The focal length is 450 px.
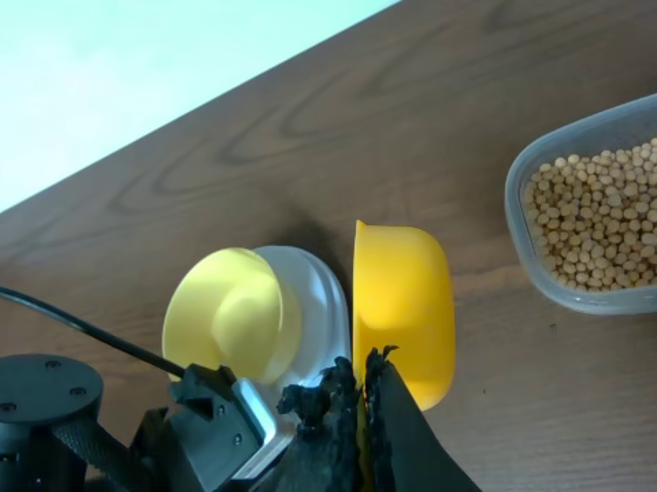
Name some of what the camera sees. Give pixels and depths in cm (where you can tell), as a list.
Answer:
- clear tub [515,217]
- yellow scoop [403,317]: 10.6 cm
- bowl [227,317]: 39.7 cm

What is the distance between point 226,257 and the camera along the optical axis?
0.366 meters

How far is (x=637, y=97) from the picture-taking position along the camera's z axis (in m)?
0.326

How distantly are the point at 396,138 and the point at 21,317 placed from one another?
1.945ft

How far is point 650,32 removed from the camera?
337 mm

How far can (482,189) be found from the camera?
1.194ft

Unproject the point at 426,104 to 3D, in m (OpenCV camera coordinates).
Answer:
(0.095, -0.137, 0.423)

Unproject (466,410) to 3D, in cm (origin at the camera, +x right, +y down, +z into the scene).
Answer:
(9.8, 11.8, 31.2)

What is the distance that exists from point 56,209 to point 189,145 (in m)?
0.282

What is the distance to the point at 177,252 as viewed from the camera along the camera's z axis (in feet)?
1.740

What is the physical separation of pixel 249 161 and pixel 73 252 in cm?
31.6

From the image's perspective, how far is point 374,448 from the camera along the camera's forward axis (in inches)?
2.44

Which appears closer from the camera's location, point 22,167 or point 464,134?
point 464,134

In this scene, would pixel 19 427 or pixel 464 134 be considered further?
pixel 464 134

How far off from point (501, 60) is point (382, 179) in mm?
154

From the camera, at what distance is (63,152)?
674 mm

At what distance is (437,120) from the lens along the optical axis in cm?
41.0
